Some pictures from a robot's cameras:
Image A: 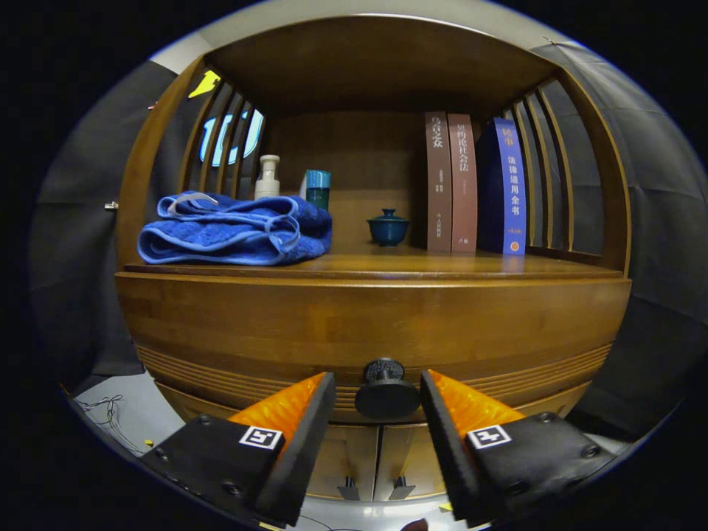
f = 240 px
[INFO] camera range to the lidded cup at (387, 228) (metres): 0.37
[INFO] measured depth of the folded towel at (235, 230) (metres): 0.17
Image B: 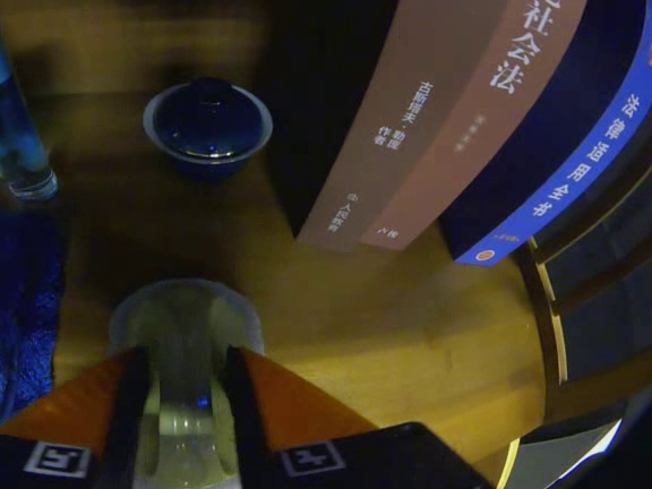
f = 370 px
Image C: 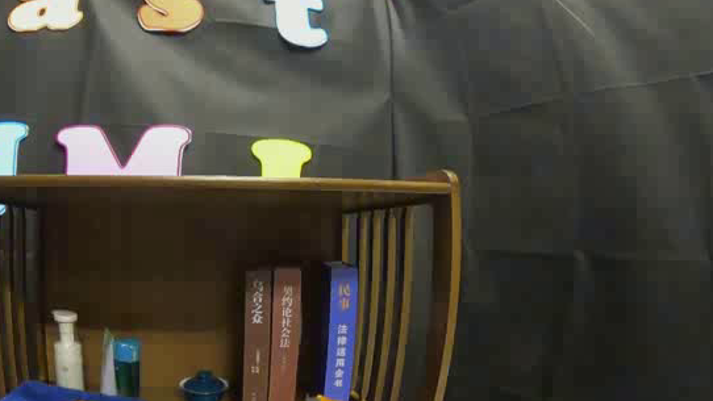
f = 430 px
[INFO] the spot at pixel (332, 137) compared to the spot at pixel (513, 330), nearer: spot at pixel (513, 330)
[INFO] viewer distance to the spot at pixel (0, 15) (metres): 0.81
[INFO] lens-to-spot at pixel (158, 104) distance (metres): 0.98
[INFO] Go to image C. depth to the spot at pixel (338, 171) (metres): 1.18
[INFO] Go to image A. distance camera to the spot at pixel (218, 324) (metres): 0.16
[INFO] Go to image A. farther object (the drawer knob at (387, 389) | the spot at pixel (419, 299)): spot at pixel (419, 299)
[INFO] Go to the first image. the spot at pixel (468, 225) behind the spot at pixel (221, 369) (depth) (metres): 0.16
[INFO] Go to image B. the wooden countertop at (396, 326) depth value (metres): 0.22
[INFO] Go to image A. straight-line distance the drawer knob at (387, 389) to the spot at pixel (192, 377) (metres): 0.18
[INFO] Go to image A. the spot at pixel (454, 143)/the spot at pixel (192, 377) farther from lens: spot at pixel (454, 143)
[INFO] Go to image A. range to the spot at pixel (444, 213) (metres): 0.32
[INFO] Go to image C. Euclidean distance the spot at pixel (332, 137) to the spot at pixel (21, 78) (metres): 0.87
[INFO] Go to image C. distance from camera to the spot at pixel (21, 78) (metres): 0.82
